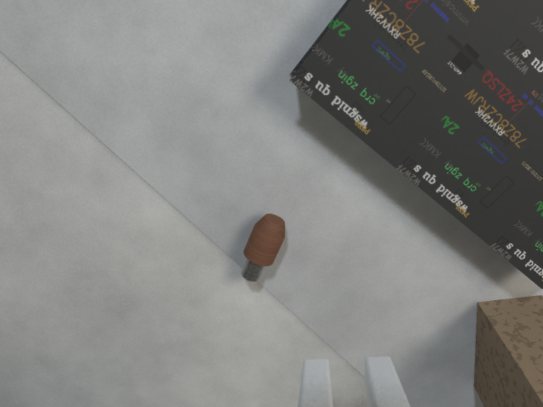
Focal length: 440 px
(1) camera to the spot at (36,52) distance pls
A. 1547mm B. 403mm C. 206mm D. 790mm
Solution: C
(2) Work out how far the plug seen at (263,246) is from the camera's viewpoint.
A. 374mm B. 219mm C. 129mm D. 639mm
Solution: B
(3) From this vantage point, how far off is the spot at (532,128)?
A. 59mm B. 104mm C. 184mm D. 324mm
Solution: C
(4) Give me the range from the camera to the box seen at (538,359).
A. 199mm B. 106mm
Solution: A
(5) Give me the depth of the spot at (49,34).
A. 106mm B. 203mm
Solution: B
(6) Distance of the spot at (83,129) from the lens?
A. 123mm B. 69mm C. 39mm D. 220mm
Solution: D
